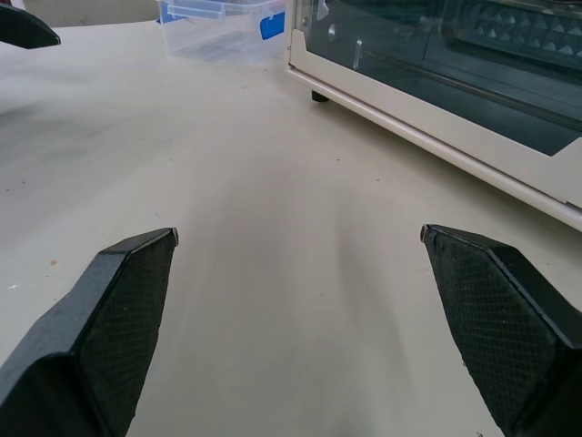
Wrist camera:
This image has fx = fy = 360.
Query: Please report the distance between the lens and pixel (137, 340). [mm]
Result: 73 mm
Query: Which is further off, pixel (287, 304) or pixel (102, 290)?
Result: pixel (287, 304)
Query: Which is the more distant of pixel (314, 270) and pixel (310, 107)?
Result: pixel (310, 107)
Query: Depth to pixel (527, 273), please. [mm]
Result: 67 mm
